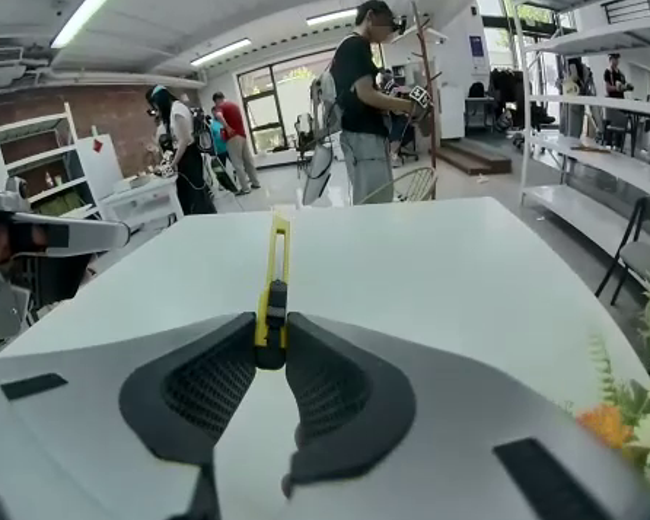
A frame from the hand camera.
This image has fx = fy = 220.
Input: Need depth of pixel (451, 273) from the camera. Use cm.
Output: The camera is 28.7 centimeters from pixel (451, 273).
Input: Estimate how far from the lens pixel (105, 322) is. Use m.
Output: Roughly 0.238 meters from the viewpoint.
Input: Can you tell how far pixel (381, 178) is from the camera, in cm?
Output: Around 110.4 centimeters.
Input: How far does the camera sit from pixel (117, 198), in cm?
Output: The depth is 111.2 centimeters.
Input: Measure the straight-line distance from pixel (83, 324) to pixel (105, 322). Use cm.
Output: About 4.8 centimeters, straight-line.
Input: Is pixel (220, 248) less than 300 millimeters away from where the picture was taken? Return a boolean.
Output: false
